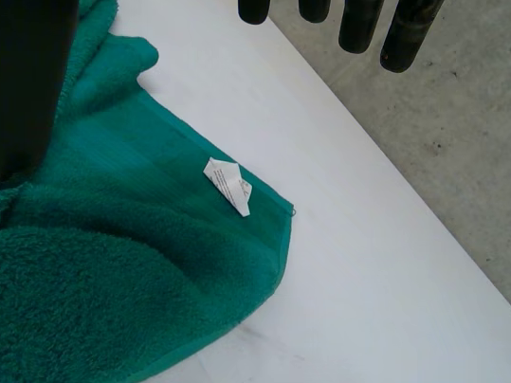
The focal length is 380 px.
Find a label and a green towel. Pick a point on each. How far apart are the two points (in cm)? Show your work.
Label: at (229, 184), depth ≈ 31.0 cm
Green towel: at (83, 290), depth ≈ 15.7 cm
Difference in the image plane ≈ 6.6 cm
Depth difference = 31.0 − 15.7 = 15.3 cm
Straight-line distance = √(difference in the image plane² + depth difference²) = √(6.6² + 15.3²) = 16.7 cm
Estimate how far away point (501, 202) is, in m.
0.573
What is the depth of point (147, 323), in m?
0.183
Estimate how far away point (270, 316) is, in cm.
26.0
